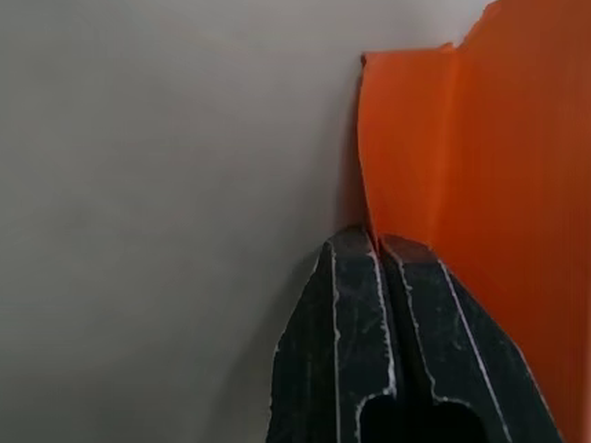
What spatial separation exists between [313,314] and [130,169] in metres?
0.033

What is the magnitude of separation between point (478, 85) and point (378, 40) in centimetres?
2.6

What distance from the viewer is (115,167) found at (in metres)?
0.078

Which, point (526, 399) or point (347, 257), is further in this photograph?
point (347, 257)

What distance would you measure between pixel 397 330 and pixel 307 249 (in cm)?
3.2

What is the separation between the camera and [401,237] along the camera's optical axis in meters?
0.101

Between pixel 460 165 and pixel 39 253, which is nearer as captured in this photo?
pixel 39 253

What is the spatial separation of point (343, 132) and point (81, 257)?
0.056 meters

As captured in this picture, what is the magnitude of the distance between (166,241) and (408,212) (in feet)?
0.176

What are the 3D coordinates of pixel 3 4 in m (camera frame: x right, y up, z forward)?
(-0.039, 0.029, 0.072)

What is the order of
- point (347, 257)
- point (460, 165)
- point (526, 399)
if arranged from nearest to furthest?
point (526, 399) < point (347, 257) < point (460, 165)

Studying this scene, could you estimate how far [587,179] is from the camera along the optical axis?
8.9 cm

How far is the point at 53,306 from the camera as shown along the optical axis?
0.071m

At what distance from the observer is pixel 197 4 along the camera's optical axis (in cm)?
9.1

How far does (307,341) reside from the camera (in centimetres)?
7.0

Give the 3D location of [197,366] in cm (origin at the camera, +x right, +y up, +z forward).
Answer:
(-1.4, -2.1, 8.1)

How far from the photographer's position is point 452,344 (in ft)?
0.212

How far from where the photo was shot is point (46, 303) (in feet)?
0.233

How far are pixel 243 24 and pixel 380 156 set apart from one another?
3.9 centimetres

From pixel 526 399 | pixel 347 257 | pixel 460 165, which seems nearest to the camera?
pixel 526 399

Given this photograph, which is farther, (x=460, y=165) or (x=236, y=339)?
(x=460, y=165)

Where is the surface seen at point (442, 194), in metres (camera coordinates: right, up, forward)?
(0.033, 0.006, 0.119)

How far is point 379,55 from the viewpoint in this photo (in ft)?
0.388
